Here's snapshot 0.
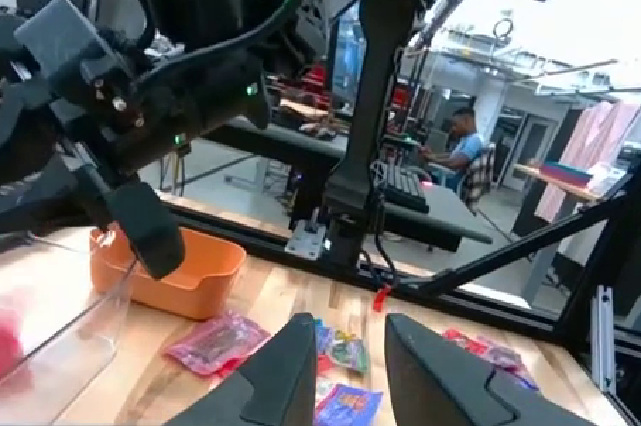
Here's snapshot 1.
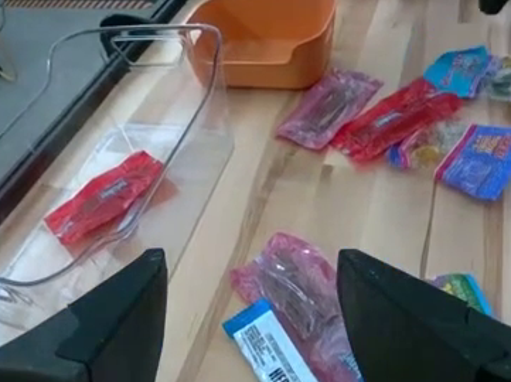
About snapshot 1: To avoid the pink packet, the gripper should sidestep left.
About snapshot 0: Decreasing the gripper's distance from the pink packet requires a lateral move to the left.
